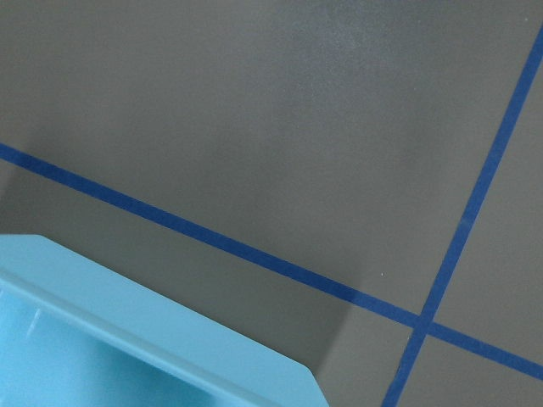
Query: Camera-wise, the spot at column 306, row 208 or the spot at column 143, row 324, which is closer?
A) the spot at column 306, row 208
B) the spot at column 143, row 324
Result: B) the spot at column 143, row 324
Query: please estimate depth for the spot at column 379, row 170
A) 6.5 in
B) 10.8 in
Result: B) 10.8 in
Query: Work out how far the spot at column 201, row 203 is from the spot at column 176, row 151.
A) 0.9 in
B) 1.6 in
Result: B) 1.6 in
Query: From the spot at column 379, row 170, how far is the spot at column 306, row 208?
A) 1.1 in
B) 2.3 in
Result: B) 2.3 in
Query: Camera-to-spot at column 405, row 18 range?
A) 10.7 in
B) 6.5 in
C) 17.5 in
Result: A) 10.7 in
